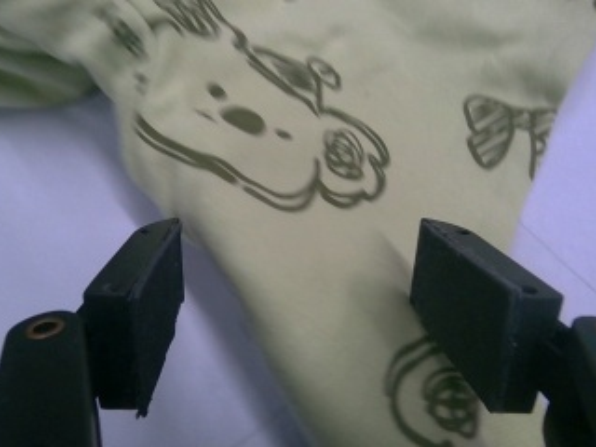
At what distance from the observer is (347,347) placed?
9.5 centimetres

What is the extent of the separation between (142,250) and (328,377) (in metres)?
0.049

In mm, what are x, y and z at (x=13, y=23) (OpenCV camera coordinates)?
(-93, -66, 124)

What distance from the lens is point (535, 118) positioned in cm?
16.0

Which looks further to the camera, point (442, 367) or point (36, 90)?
point (36, 90)

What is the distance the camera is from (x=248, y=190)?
116mm

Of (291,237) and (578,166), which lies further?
(578,166)

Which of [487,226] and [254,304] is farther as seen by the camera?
[487,226]

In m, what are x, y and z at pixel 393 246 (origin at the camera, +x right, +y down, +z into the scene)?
(0.027, 0.007, 0.118)

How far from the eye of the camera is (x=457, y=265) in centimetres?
8.4

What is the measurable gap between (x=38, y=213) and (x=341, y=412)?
122 millimetres

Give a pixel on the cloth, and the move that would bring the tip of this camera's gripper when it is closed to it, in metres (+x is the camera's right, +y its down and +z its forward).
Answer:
(315,244), offset (0.006, -0.001, -0.002)

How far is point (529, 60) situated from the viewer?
0.165 m

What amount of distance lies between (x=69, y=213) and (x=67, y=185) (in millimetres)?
12

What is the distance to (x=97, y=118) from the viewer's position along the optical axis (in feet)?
0.503

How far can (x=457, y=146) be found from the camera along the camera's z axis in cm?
14.5

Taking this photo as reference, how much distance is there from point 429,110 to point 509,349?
10.4 centimetres

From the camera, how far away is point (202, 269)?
125 millimetres
